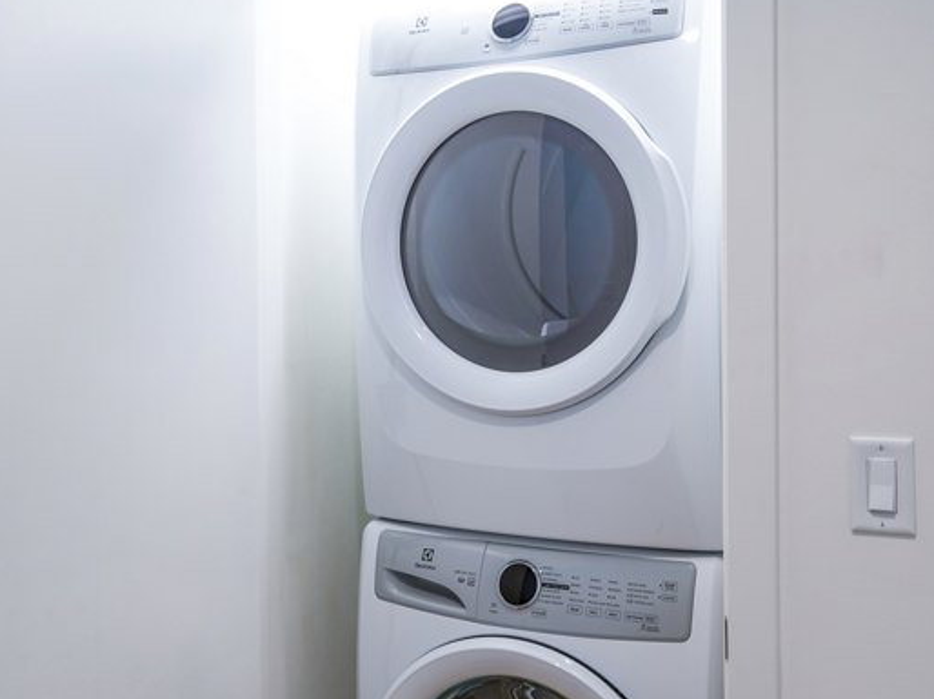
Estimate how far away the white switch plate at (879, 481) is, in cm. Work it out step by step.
Edge pixels: (882, 437), (883, 536)
Actual size: about 11.9 cm
Apparent size = sqrt((883 - 882)^2 + (536 - 437)^2) = 99 px
Focal length: about 870 px
Distance = focal length * actual size / apparent size = 870 * 11.9 / 99 = 104.6 cm
